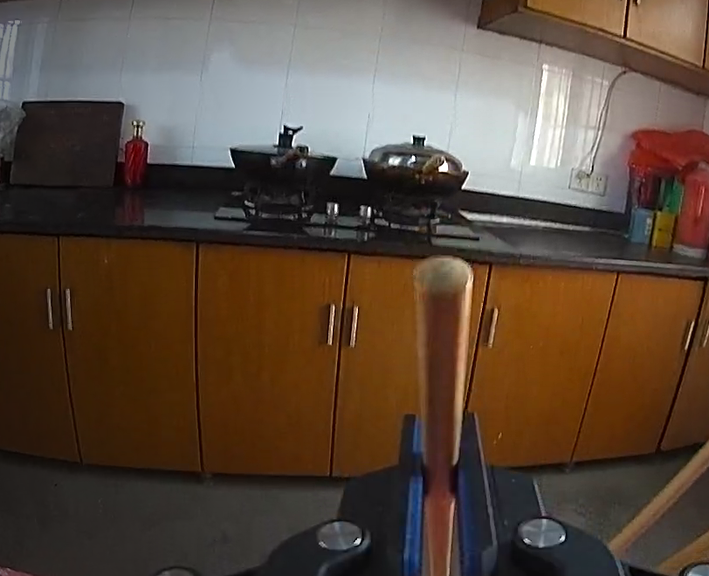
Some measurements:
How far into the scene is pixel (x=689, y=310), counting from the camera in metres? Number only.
1.52
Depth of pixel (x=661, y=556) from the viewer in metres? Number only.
1.24
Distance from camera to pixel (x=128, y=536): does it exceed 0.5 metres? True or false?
true
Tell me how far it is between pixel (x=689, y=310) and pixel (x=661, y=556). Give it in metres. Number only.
0.81
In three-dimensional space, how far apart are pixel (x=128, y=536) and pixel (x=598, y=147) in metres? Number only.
2.10
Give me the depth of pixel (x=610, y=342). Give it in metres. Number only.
1.51
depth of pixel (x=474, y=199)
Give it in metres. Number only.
1.91
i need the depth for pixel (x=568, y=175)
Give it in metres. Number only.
1.94
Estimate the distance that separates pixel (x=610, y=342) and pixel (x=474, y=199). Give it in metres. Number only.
0.73
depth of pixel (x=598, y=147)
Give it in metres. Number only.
1.92
